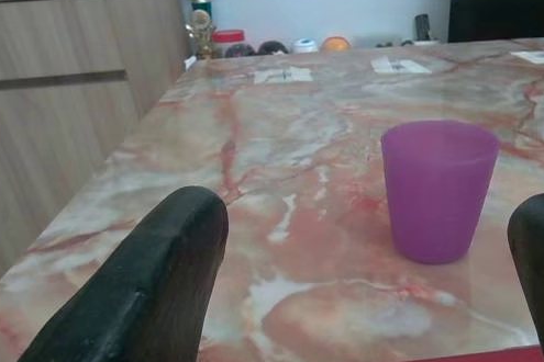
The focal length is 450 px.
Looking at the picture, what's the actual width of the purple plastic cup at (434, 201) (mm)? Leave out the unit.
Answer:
61
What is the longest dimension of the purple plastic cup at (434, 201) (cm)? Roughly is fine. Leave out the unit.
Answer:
9
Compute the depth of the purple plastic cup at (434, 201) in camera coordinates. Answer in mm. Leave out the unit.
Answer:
263
